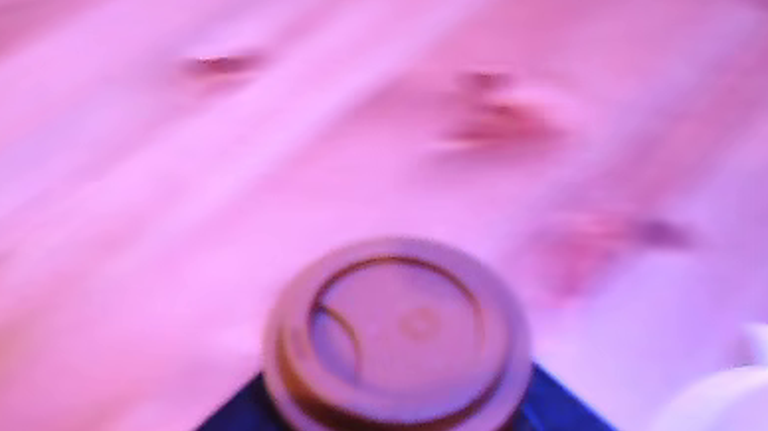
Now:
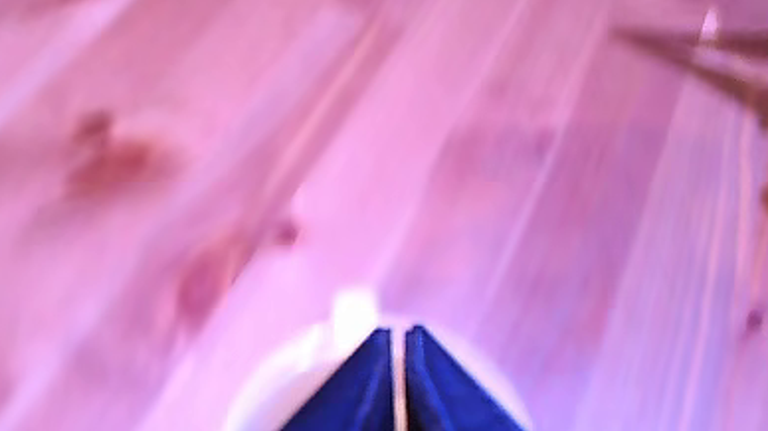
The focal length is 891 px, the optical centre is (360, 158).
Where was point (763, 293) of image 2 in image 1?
out of view
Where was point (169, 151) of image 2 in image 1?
[557, 122]
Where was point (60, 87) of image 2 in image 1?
[455, 39]
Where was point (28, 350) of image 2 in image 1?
hidden
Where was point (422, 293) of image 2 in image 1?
out of view
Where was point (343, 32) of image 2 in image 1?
[752, 35]
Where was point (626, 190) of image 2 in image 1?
out of view
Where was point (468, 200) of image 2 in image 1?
out of view
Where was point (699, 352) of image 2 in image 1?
out of view
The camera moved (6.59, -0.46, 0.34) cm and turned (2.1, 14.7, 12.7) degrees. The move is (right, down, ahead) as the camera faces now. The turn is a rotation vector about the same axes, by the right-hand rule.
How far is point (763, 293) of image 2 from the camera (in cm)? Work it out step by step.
Same point in image 1: out of view, so can't triangulate
Estimated depth: about 36.0 cm
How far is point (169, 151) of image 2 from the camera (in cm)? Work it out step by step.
Same point in image 1: (557, 122)
Lens distortion: small
Corrected for the turn = (557, 122) rotated by (-2.1, -14.7, -12.7) degrees = (318, 139)
Parallax in x = 318 - 169 = 149 px
Pixels from centre = 318 - 360 = -42 px
Depth = (focal length * move right - pixels from centre * move ahead) / parallax = (891 * 6.59 - (-42) * 0.34) / 149 = (5871.69 - (-14.28)) / 149 = 5885.97 / 149 = 39.5 cm
